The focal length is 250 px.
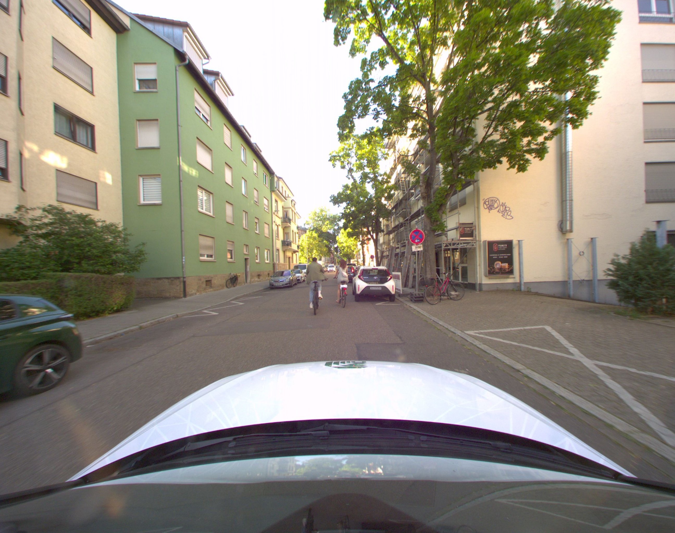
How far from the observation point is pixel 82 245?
27.7 feet

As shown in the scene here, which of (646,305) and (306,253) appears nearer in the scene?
(646,305)

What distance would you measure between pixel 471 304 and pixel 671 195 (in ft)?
39.3

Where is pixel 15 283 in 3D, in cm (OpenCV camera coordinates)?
(-976, 53, 754)

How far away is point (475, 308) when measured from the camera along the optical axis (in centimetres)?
802

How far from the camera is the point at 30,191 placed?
9.45 meters

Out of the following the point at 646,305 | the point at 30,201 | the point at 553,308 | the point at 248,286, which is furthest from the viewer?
the point at 248,286

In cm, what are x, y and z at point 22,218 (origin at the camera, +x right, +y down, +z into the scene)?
(-1066, -152, 841)

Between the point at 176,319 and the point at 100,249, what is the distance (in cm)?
385

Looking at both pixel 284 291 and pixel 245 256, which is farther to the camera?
pixel 245 256

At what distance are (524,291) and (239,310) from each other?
40.2 feet

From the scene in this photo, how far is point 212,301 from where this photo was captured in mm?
13114

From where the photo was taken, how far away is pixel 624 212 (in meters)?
11.6

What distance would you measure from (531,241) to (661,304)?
620 cm

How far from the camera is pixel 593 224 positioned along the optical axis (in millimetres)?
11597

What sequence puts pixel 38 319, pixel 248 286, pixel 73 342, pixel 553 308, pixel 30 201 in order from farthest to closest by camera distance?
pixel 248 286
pixel 30 201
pixel 553 308
pixel 73 342
pixel 38 319

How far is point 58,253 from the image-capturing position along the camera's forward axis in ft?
26.2

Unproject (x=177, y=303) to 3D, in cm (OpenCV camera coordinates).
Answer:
(-797, 182, 1221)

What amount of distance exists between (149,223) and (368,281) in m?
12.0

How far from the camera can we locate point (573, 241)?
11.6 meters

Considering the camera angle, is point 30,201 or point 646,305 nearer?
point 646,305

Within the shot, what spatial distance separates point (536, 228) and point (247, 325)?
12.9m

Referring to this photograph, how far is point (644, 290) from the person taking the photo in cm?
577
